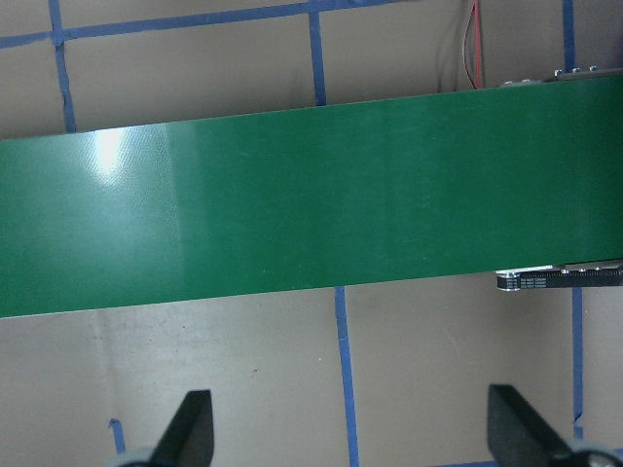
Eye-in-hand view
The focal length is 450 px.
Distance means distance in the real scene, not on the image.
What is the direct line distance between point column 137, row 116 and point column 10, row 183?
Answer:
roughly 12.5 cm
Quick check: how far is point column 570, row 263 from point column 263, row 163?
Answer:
roughly 26.7 cm
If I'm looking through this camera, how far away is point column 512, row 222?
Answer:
roughly 37.1 cm
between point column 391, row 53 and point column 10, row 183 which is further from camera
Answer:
point column 391, row 53
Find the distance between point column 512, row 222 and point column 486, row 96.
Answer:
roughly 10.3 cm
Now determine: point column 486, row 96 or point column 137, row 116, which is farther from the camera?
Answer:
point column 137, row 116
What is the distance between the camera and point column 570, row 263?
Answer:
roughly 37.6 cm
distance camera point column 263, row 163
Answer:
roughly 36.5 cm
